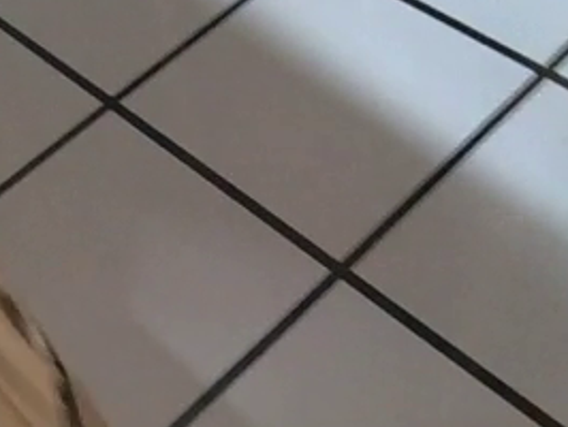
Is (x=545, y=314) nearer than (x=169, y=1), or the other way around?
(x=545, y=314)

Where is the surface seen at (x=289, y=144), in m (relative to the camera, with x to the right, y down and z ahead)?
(0.001, -0.021, 0.270)

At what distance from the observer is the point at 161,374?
22.3 cm

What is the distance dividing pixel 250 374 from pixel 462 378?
5.5cm

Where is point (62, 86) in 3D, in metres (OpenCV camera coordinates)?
(-0.076, -0.043, 0.288)

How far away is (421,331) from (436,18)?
12.1 centimetres

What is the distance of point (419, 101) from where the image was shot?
10.96 inches

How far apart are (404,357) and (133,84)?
13.2cm

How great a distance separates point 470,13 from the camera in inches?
11.85

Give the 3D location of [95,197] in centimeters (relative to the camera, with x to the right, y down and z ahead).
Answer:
(-5.9, -0.5, 26.0)

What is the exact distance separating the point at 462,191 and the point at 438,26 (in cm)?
7.0

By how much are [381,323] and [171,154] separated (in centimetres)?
8.7

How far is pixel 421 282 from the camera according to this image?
0.784ft

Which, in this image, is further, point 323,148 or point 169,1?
point 169,1

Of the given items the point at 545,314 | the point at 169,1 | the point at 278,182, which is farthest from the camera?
the point at 169,1

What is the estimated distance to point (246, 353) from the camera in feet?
0.74

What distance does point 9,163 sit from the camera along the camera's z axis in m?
0.27

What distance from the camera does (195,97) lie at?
0.929ft

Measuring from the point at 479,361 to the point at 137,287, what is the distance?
0.315 feet

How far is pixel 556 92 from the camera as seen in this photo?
27.9 cm

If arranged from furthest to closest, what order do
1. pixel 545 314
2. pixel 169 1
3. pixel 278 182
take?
1. pixel 169 1
2. pixel 278 182
3. pixel 545 314

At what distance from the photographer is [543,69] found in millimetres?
285
